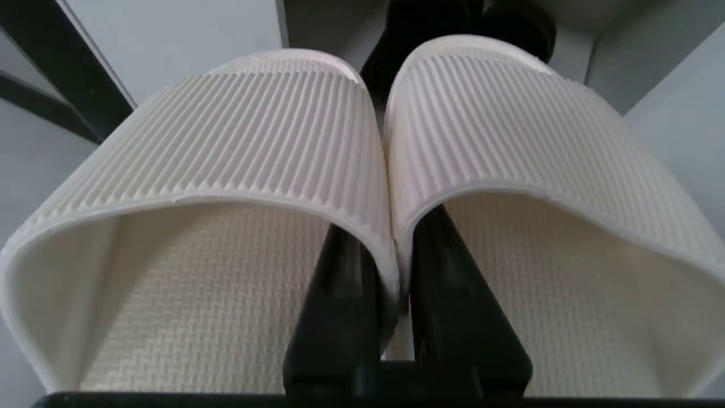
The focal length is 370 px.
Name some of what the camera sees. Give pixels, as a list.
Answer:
- white slippers (261, 147)

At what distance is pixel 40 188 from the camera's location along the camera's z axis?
67.7 centimetres
